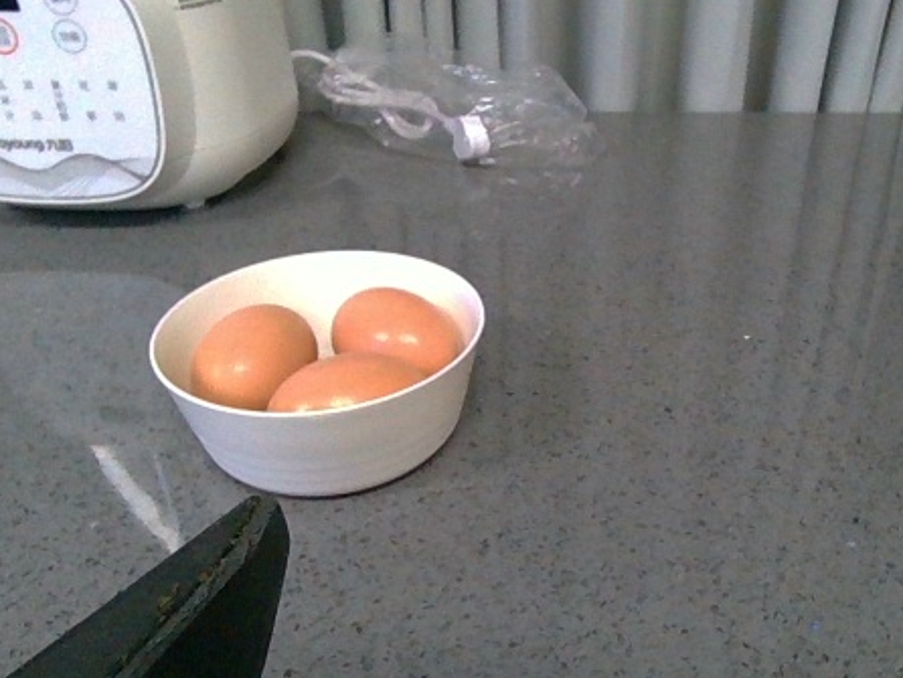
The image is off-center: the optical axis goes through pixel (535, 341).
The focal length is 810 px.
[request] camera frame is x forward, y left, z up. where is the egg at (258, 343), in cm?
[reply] (28.8, 9.9, 0.0)
